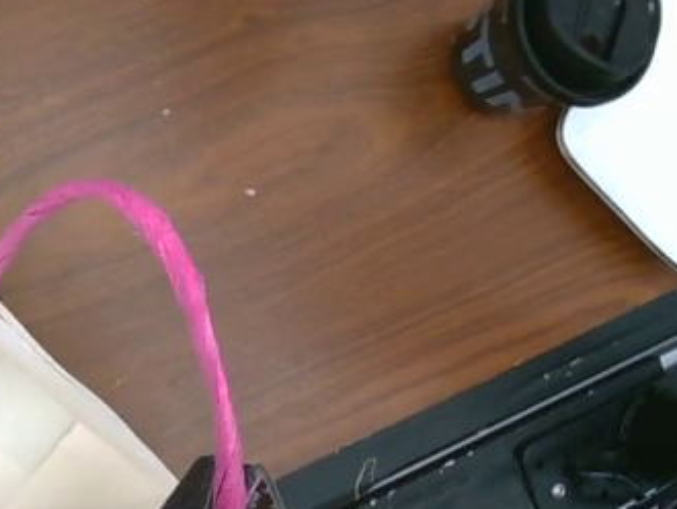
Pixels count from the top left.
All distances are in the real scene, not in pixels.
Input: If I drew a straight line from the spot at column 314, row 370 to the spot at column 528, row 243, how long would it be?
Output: I'd say 167 mm.
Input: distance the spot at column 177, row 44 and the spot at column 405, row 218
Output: My estimate is 168 mm.
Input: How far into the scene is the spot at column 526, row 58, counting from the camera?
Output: Looks like 430 mm.
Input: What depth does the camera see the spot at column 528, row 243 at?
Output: Roughly 534 mm.
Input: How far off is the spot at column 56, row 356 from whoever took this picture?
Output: The camera is 417 mm from the spot at column 56, row 356.
